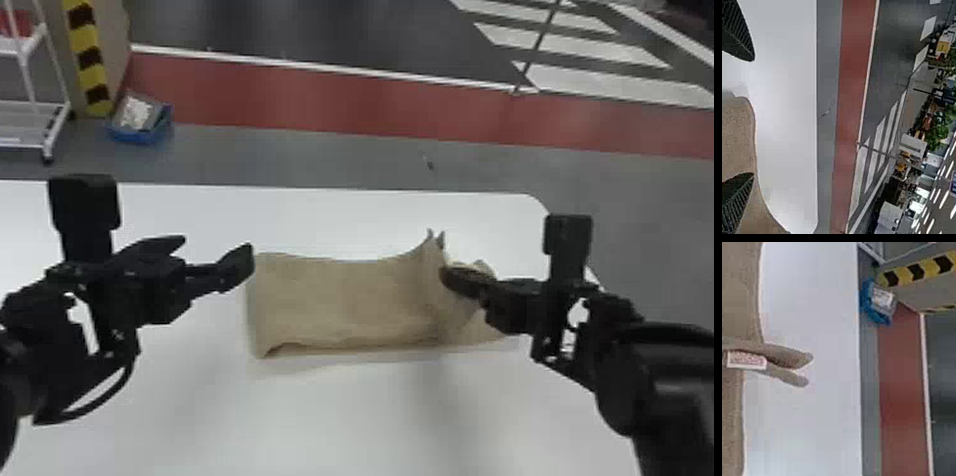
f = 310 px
Which has more distance from the camera: the spot at pixel (x=945, y=271) or the spot at pixel (x=926, y=391)?
The spot at pixel (x=926, y=391).
How far back from the lens is the spot at pixel (x=884, y=391)? Round it.
2.3 metres.
How far back from the lens is the spot at pixel (x=878, y=437)? Round it.
2.1 metres.
How much extra depth does the spot at pixel (x=875, y=367) have over the spot at pixel (x=816, y=274)? Round it.
1.8 metres.
How far is the spot at pixel (x=871, y=264) from where the picture was taken? Round it.
2.3 metres.
How far is the spot at pixel (x=878, y=437) located from the spot at pixel (x=884, y=391)? Round it.
0.3 metres.
How far would I have to move to get from the spot at pixel (x=816, y=274) to the spot at pixel (x=871, y=264) in a straight line? Round it.
2.0 metres.
